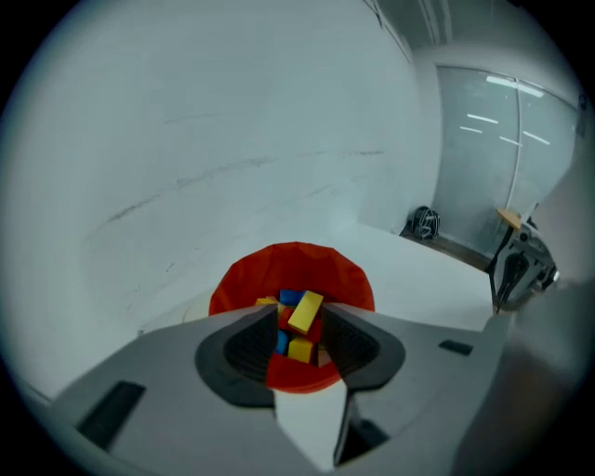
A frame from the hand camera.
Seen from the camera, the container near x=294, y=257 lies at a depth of 0.218 m.
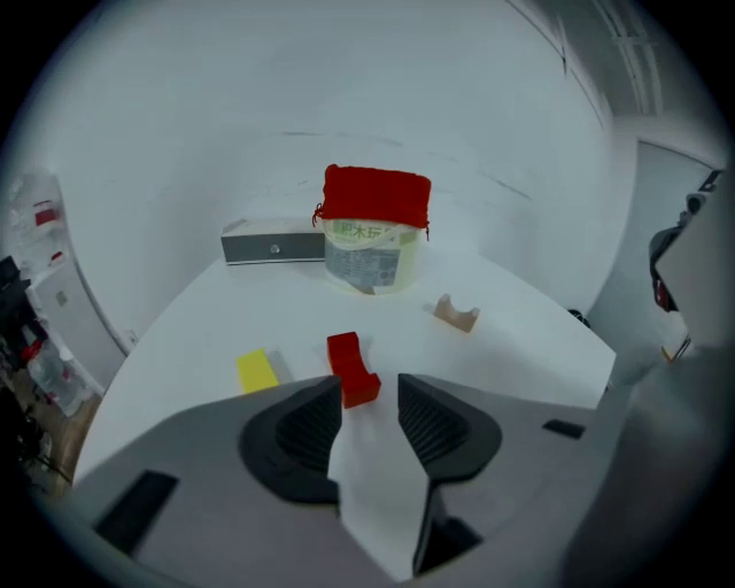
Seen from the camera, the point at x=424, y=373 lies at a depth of 0.167 m.
